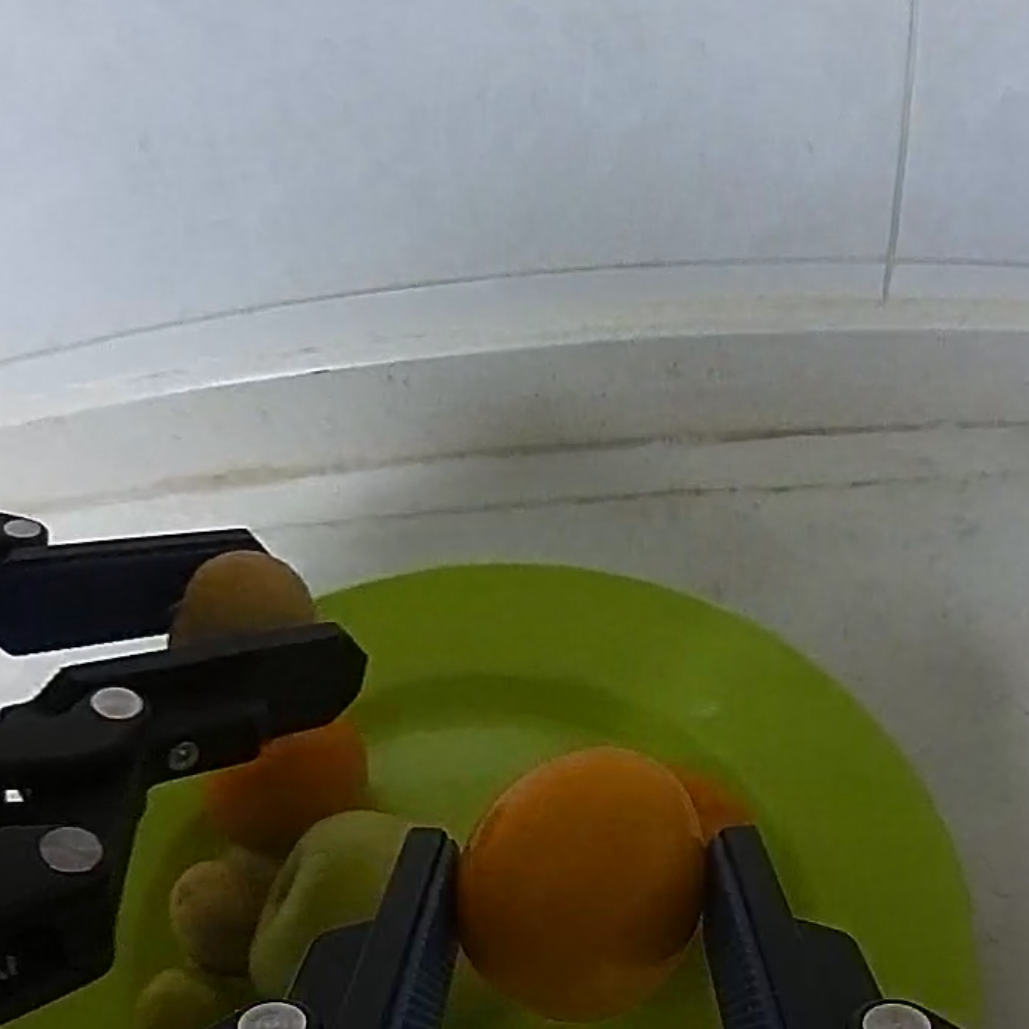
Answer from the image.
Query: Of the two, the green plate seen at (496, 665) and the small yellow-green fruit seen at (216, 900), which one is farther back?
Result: The green plate
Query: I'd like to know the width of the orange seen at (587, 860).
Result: Around 3.0 centimetres
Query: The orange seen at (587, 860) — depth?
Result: Around 10.7 centimetres
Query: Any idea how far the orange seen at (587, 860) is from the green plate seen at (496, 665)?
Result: Around 13.6 centimetres
